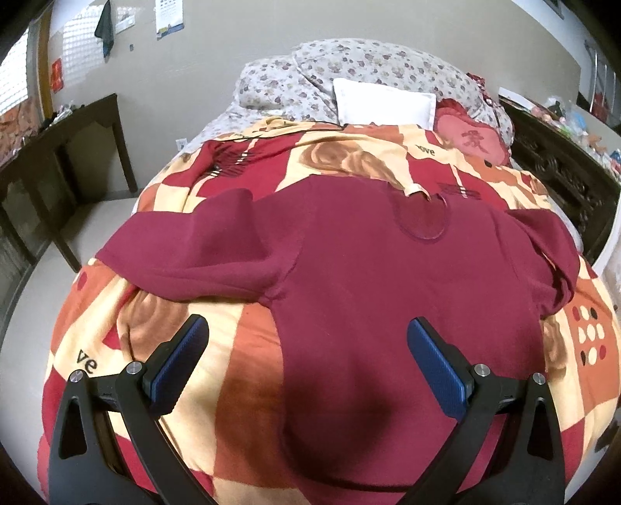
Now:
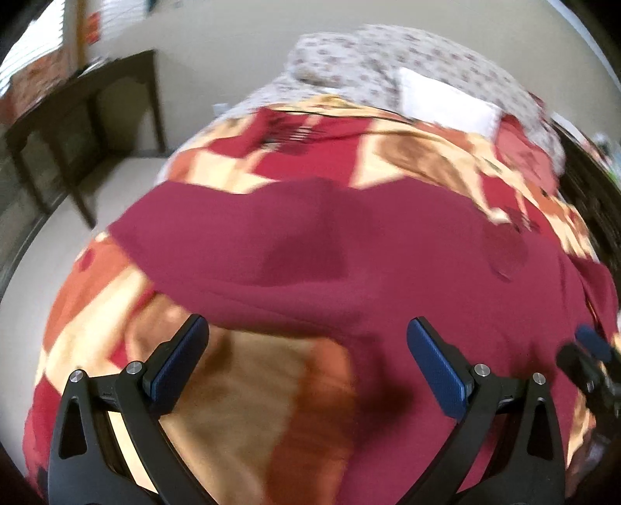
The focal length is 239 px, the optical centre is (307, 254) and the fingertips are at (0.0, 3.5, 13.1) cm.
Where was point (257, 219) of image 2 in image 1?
[196, 226]
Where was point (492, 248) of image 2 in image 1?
[404, 217]
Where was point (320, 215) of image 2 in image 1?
[238, 216]
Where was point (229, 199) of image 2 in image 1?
[182, 217]
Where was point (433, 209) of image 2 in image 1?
[338, 196]
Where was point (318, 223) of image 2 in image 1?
[236, 221]
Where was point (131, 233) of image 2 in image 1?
[114, 254]
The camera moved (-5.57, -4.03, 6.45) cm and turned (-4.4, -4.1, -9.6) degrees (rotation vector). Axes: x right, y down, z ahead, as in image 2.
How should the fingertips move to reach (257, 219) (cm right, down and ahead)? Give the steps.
Same point in image 1: (196, 226)
Lens distortion: too large to triangulate
Depth by eye ≈ 17.7 cm
Right of the camera = (x − centre x) × depth ÷ focal length = (257 − 307) × 17.7 ÷ 239 = -3.7 cm
Down from the camera = (y − centre y) × depth ÷ focal length = (219 − 254) × 17.7 ÷ 239 = -2.6 cm
From the fingertips = (right, down, depth) − fingertips = (-3.7, -2.6, 17.7) − (0.0, 3.5, 13.1) = (-3.7, -6.1, 4.6) cm
Between the fingers? no
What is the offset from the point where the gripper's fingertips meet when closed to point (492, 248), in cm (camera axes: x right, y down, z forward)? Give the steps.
Same point in image 1: (404, 217)
Lens distortion: too large to triangulate
Depth by eye ≈ 21.6 cm
Right of the camera ≈ 21.4 cm
Down from the camera ≈ -0.6 cm
From the fingertips = (right, down, depth) − fingertips = (21.4, -0.6, 21.6) − (0.0, 3.5, 13.1) = (21.4, -4.1, 8.5) cm
Between the fingers? no
